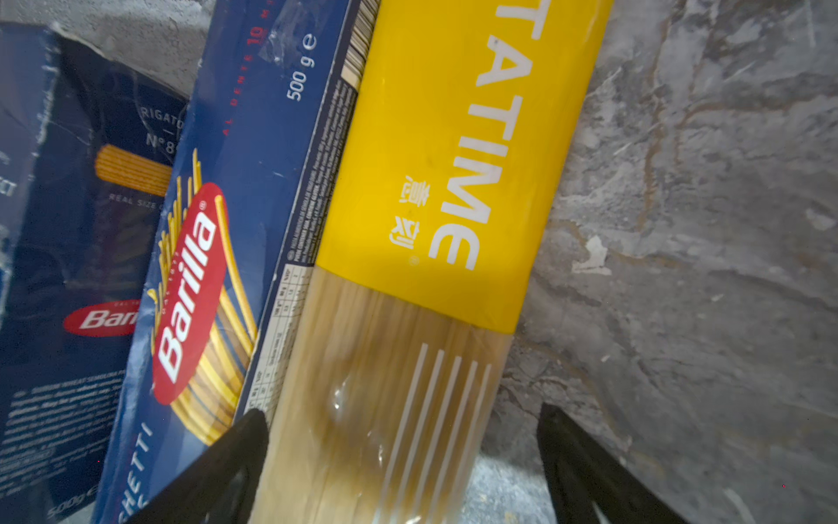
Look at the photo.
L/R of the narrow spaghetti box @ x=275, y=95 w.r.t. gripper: left
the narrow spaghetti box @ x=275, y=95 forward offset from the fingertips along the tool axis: 5.9 cm
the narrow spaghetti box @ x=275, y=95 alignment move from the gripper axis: left 4.3 cm; up 8.9 cm
